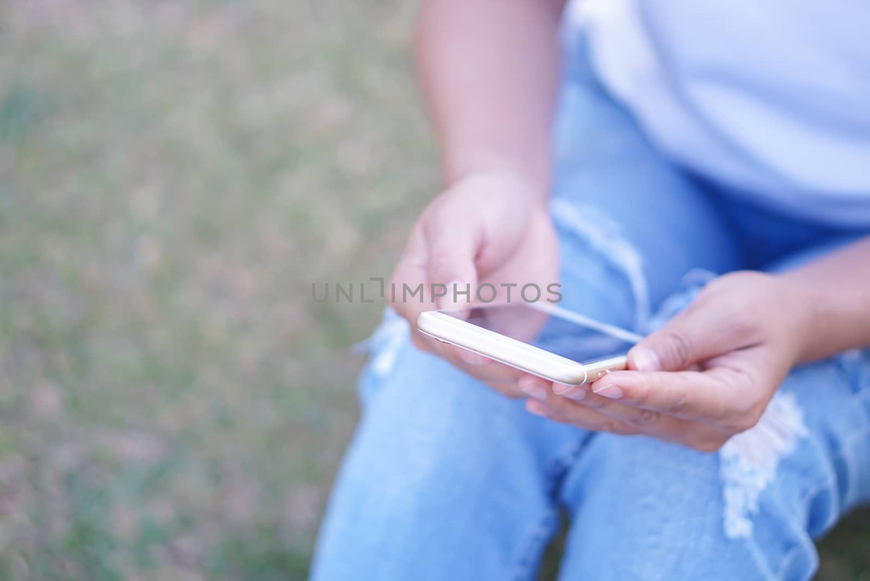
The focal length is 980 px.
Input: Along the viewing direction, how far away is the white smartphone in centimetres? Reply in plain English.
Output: The distance between the lens and the white smartphone is 59.8 centimeters.
